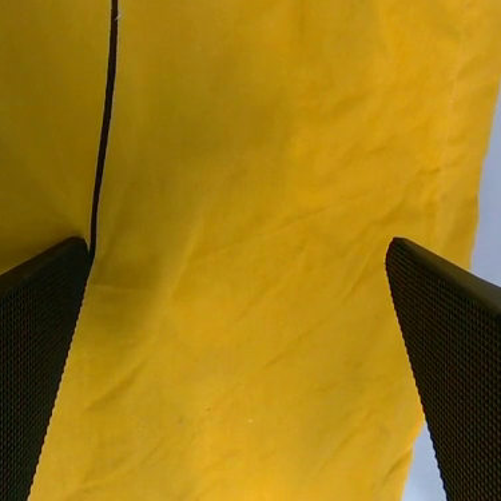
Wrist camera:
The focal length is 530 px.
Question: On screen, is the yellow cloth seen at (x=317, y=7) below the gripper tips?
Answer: No.

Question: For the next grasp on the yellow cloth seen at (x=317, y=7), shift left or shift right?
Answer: Right.

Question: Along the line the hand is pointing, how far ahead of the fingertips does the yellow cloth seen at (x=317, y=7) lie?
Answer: 6.3 cm.

